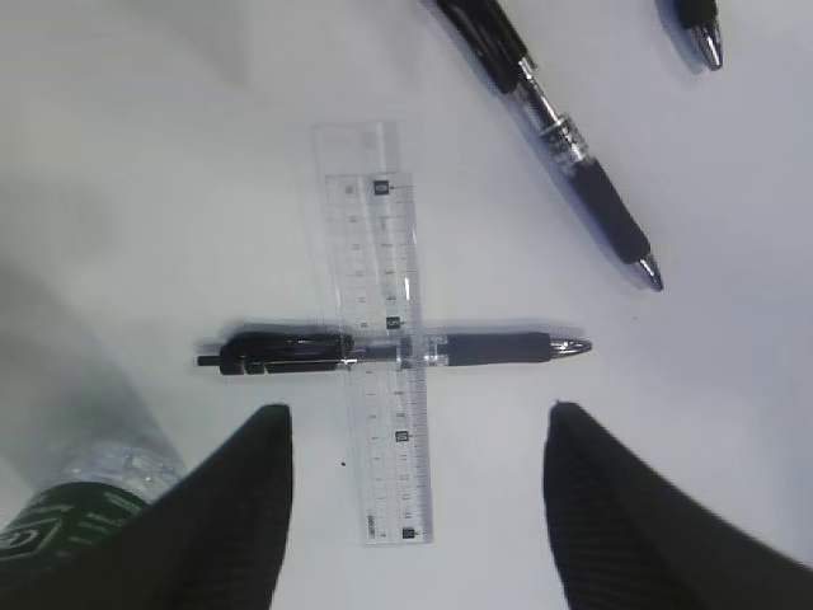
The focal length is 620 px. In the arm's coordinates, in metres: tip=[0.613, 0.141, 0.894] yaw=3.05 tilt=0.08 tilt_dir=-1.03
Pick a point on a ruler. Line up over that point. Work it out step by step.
Ruler: pixel (371, 206)
Going straight down, the gripper lands at: (431, 276)
Gap right in the image ≈ -0.021 m
Gap up in the image ≈ 0.026 m
Image right, in the arm's axes = (cos(yaw), sin(yaw)) = (cos(3.05), sin(3.05)) = (-0.996, 0.091)
Image up, in the arm's axes = (-sin(yaw), cos(yaw)) = (-0.091, -0.996)
Move = gap right × image right + gap up × image up = -0.021 × (-0.996, 0.091) + 0.026 × (-0.091, -0.996) = (0.019, -0.028) m
Target = tip + move = (0.613, 0.141) + (0.019, -0.028) = (0.632, 0.113) m
Distance to move = √(0.019² + (-0.028)²) = 0.034 m
Lined up already (within 0.02 m)? 0.034 ≥ 0.02, so no
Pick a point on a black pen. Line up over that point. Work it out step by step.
Black pen: pixel (701, 19)
Going straight down, the gripper lands at: (431, 276)
Gap right in the image ≈ 0.083 m
Gap up in the image ≈ 0.087 m
Image right, in the arm's axes = (cos(yaw), sin(yaw)) = (cos(3.05), sin(3.05)) = (-0.996, 0.091)
Image up, in the arm's axes = (-sin(yaw), cos(yaw)) = (-0.091, -0.996)
Move = gap right × image right + gap up × image up = 0.083 × (-0.996, 0.091) + 0.087 × (-0.091, -0.996) = (-0.091, -0.079) m
Target = tip + move = (0.613, 0.141) + (-0.091, -0.079) = (0.522, 0.062) m
Distance to move = √((-0.091)² + (-0.079)²) = 0.121 m
Lined up already (within 0.02 m)? 0.121 ≥ 0.02, so no
